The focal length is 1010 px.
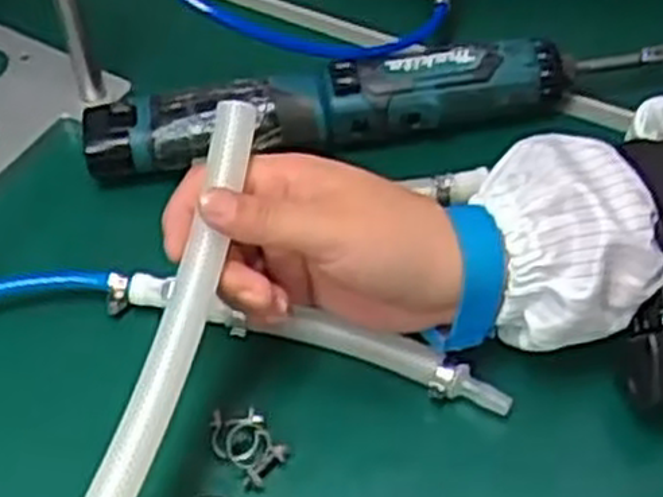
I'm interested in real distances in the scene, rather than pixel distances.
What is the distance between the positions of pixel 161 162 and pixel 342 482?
0.202 metres

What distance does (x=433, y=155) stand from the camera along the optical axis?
570 millimetres

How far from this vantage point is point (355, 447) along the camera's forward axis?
45.5 centimetres

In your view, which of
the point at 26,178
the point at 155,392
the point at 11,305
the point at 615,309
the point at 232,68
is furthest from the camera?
the point at 232,68

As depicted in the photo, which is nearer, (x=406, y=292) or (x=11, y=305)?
(x=406, y=292)

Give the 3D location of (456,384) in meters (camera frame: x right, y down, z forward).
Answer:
(0.056, 0.061, 0.459)

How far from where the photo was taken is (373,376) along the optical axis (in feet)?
1.561

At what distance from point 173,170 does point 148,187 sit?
0.059 feet

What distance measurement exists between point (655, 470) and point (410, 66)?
235mm

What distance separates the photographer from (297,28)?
0.642m

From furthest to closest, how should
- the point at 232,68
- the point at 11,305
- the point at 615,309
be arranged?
the point at 232,68, the point at 11,305, the point at 615,309

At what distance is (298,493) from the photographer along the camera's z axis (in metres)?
0.443

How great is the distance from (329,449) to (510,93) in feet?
0.703

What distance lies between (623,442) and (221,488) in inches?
6.99

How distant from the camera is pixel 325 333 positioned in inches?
18.91

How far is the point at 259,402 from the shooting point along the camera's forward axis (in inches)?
18.13

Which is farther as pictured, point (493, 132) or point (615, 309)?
point (493, 132)

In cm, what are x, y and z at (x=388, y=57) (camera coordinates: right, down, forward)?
(3.1, -10.3, 54.4)

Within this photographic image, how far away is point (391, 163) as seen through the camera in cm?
56.7

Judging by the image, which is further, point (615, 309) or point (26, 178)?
point (26, 178)

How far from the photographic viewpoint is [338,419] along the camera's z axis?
0.461 m

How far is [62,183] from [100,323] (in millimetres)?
99

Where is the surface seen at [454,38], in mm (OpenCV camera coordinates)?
(69, -118, 568)
